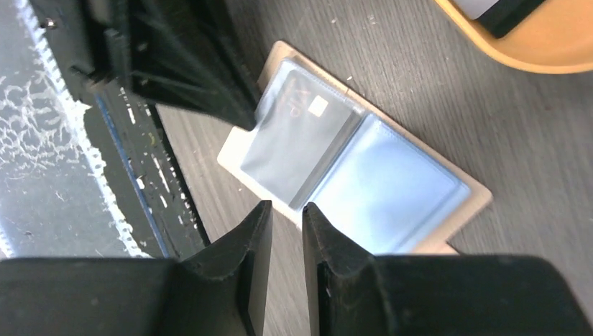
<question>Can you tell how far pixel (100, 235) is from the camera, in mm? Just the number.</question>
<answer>372</answer>
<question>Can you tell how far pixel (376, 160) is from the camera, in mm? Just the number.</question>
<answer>188</answer>
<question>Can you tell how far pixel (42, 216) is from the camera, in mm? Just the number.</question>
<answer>432</answer>
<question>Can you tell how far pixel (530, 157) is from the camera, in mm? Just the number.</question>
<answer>159</answer>
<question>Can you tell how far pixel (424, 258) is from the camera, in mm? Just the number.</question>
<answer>35</answer>
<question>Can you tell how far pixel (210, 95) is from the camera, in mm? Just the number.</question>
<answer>186</answer>
